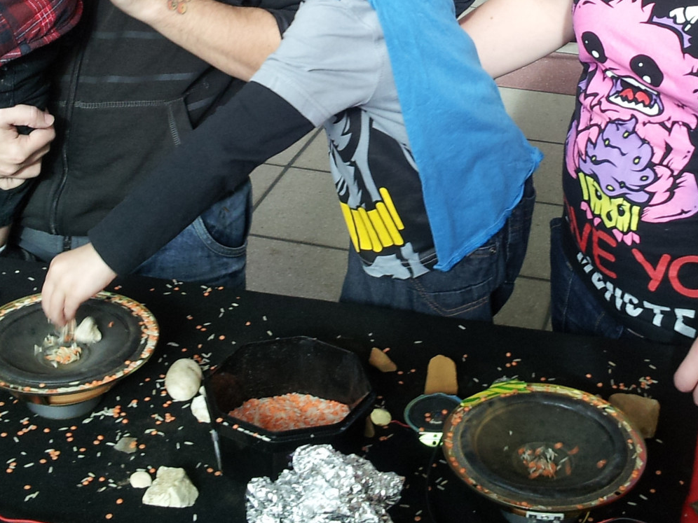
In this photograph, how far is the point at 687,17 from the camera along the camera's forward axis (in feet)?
3.22

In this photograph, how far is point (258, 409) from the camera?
37.3 inches

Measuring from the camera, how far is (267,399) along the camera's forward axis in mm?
967

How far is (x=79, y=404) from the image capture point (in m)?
0.94

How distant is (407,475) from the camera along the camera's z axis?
89 cm

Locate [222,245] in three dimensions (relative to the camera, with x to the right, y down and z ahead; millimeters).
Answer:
(-215, -27, 1400)

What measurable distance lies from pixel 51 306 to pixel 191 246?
0.41m

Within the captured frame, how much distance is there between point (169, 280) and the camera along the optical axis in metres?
1.21

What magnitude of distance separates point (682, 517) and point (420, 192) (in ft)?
1.82

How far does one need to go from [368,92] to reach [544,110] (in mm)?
2303

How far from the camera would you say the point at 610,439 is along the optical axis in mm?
862

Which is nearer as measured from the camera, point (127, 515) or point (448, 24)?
point (127, 515)

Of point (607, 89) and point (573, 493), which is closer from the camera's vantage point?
point (573, 493)

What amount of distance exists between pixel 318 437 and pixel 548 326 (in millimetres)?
1526

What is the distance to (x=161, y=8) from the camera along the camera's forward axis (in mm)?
1153

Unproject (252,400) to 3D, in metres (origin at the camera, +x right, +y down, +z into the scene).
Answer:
(-0.11, 0.16, 0.96)

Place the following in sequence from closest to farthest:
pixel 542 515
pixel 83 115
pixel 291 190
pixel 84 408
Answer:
1. pixel 542 515
2. pixel 84 408
3. pixel 83 115
4. pixel 291 190

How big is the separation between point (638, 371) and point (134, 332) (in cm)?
62

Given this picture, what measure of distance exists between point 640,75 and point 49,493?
33.0 inches

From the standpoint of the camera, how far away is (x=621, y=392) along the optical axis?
1.01 meters

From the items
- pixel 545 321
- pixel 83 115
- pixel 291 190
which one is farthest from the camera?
pixel 291 190

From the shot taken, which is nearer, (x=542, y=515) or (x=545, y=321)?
(x=542, y=515)

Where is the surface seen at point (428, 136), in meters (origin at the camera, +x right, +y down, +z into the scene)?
(0.11, -0.17, 1.13)
